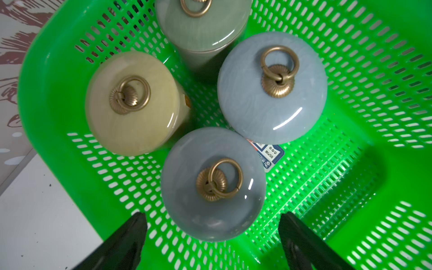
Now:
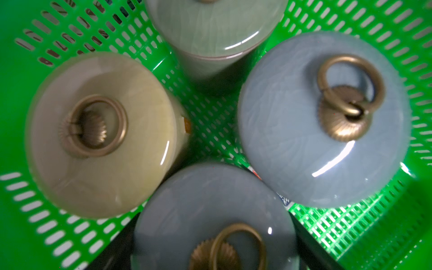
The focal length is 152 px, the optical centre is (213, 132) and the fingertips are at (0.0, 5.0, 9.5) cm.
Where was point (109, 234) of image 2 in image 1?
[139, 183]
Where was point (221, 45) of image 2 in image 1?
[206, 43]
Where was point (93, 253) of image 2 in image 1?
[130, 191]
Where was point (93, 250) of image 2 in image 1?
[130, 190]
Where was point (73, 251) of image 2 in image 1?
[118, 187]
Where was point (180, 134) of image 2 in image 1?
[182, 105]
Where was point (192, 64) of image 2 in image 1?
[189, 58]
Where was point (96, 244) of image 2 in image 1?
[132, 187]
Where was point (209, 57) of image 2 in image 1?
[199, 52]
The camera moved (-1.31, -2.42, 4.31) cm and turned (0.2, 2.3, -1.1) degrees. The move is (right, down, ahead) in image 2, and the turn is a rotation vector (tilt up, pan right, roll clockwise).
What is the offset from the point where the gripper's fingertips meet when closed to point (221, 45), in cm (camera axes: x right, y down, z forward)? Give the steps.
Match in image 1: (206, 43)
Lens distortion: small
Corrected for the turn = (206, 43) rotated by (-0.2, -2.3, 1.1) degrees = (202, 43)
Parallax in x = 202 − 221 = -19 px
Pixels from centre = 202 − 213 = -11 px
Depth = (focal length × move right − pixels from centre × move ahead) / parallax = (152 × (-1.31) − (-11) × 4.31) / (-19) = (-199.12 − (-47.41)) / (-19) = -151.71 / (-19) = 8.0 cm
Right of the camera ≈ 0.4 cm
Down from the camera ≈ -4.3 cm
Offset = (right, down, depth) − fingertips = (0.4, -4.3, 8.0) − (0.0, 5.0, 9.5) = (0.4, -9.3, -1.5) cm
Between the fingers? no
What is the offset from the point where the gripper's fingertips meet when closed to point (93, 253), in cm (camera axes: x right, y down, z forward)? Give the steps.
Match in image 1: (130, 191)
Lens distortion: small
Corrected for the turn = (130, 191) rotated by (-0.2, -2.3, 1.1) degrees = (121, 191)
Parallax in y = 191 − 253 = -62 px
Pixels from centre = 191 − 132 = 59 px
Depth = (focal length × move down − pixels from centre × move ahead) / parallax = (152 × (-2.42) − 59 × 4.31) / (-62) = (-367.84 − 254.29) / (-62) = -622.13 / (-62) = 10.0 cm
Right of the camera ≈ -7.9 cm
Down from the camera ≈ 7.5 cm
Offset = (right, down, depth) − fingertips = (-7.9, 7.5, 10.0) − (0.0, 5.0, 9.5) = (-7.9, 2.5, 0.5) cm
Between the fingers? no
